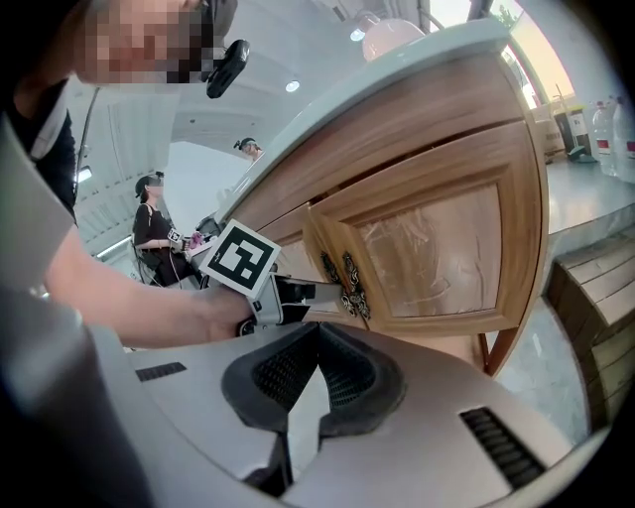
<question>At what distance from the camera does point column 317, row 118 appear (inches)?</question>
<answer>Around 5.5 in.</answer>
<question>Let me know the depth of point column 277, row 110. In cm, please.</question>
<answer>Around 512.5 cm.</answer>
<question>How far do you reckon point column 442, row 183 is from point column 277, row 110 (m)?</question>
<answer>Around 7.988 m.</answer>
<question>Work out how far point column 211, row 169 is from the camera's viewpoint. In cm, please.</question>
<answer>Around 321.4 cm.</answer>
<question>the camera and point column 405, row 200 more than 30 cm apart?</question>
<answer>No.</answer>
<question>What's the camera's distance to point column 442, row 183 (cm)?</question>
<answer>Around 12.0 cm.</answer>
